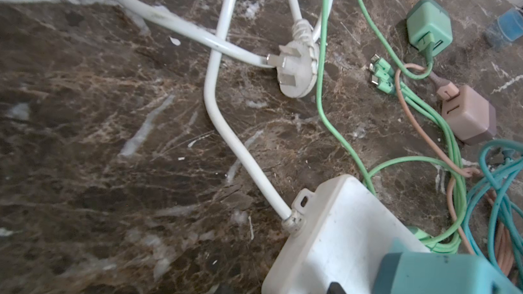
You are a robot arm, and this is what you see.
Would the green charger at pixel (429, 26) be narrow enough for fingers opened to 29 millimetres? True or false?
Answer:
false
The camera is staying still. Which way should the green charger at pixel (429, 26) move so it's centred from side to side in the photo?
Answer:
left
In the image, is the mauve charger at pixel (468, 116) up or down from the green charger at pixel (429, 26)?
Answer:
down
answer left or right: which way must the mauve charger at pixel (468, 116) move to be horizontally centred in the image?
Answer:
left
